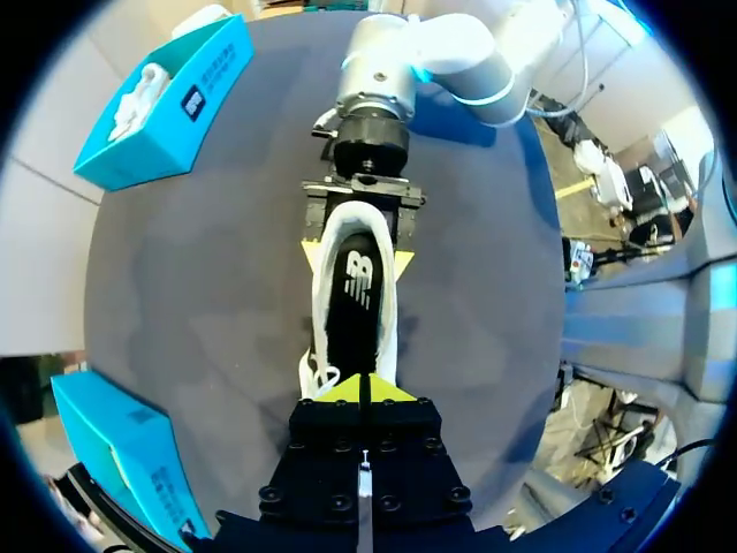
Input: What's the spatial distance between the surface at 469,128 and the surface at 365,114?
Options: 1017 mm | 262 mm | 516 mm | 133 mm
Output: 262 mm
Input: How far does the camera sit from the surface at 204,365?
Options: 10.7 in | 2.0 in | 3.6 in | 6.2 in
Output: 10.7 in
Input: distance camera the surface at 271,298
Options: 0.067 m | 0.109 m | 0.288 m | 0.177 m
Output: 0.288 m
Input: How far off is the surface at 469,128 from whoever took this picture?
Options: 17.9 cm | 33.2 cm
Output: 33.2 cm
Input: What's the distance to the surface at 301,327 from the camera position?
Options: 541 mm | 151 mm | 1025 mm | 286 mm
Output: 286 mm
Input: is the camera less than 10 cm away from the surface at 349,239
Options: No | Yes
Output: No
